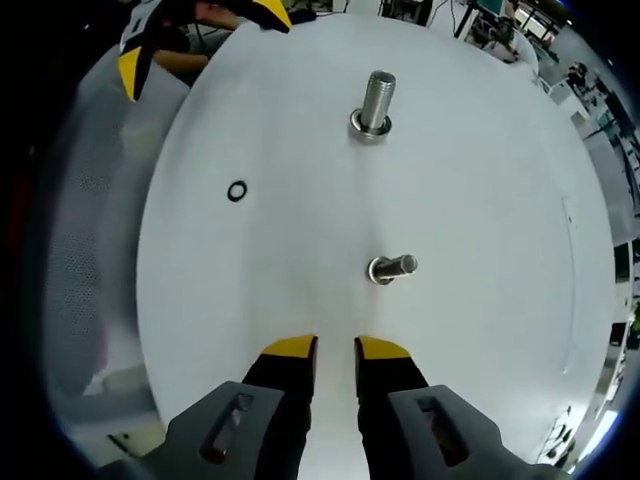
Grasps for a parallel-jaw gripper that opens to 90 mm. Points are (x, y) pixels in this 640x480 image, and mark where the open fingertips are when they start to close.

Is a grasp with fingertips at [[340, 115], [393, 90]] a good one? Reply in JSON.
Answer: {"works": true}

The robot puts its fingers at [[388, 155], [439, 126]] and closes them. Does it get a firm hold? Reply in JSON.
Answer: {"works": false, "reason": "misses"}

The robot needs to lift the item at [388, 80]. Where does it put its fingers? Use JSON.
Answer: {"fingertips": [[349, 100], [400, 115]]}

